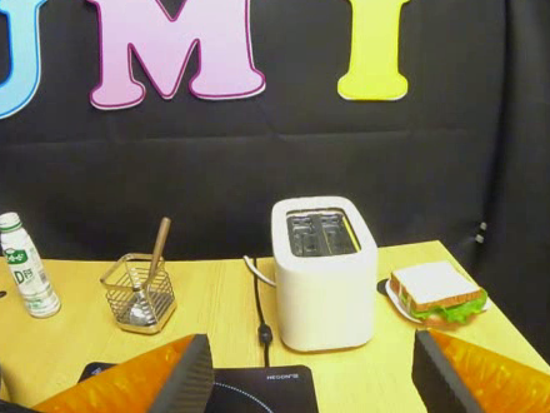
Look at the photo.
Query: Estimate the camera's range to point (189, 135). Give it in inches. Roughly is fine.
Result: 33in.
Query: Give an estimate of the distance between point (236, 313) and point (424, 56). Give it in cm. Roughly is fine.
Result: It comes to 73cm.
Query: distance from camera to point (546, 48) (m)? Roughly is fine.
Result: 0.73m from the camera.
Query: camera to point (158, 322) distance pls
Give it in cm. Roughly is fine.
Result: Looks like 58cm.
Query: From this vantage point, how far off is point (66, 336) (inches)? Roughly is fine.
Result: About 22in from the camera.
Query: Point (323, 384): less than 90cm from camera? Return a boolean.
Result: True
